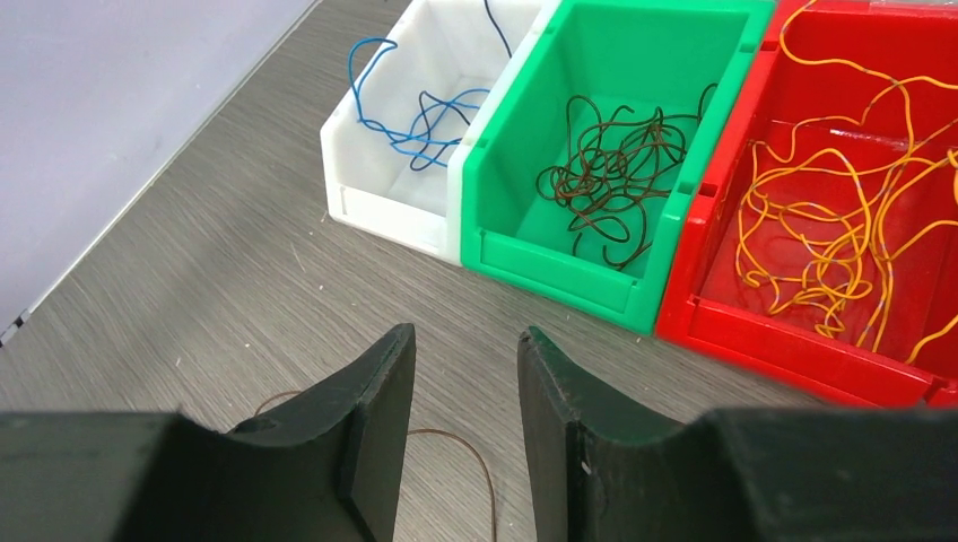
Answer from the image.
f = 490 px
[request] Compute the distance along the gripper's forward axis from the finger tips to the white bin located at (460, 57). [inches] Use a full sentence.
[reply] The fingertips would come level with the white bin located at (460, 57) after a forward move of 12.3in.
